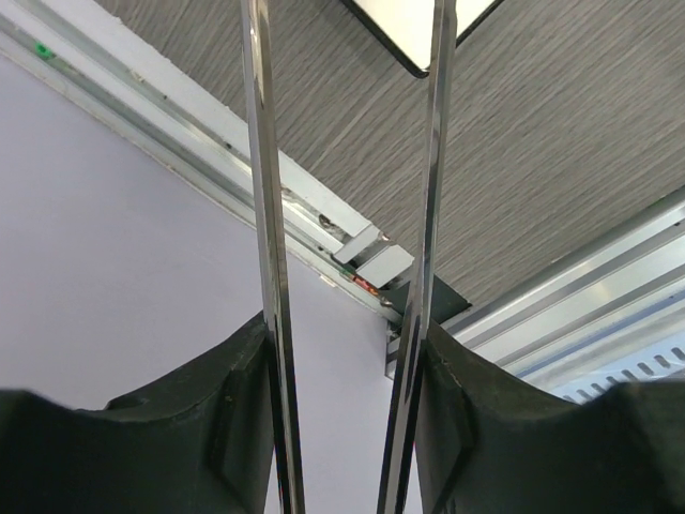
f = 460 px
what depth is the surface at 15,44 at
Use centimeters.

About 23.4 cm.

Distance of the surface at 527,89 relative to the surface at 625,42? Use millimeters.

About 40 mm.

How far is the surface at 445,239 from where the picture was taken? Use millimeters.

It's 254 mm away.

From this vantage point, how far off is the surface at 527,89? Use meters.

I'd estimate 0.198 m.

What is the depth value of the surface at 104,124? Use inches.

The camera is 10.3 in from the surface at 104,124.

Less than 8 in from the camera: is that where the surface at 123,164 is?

no

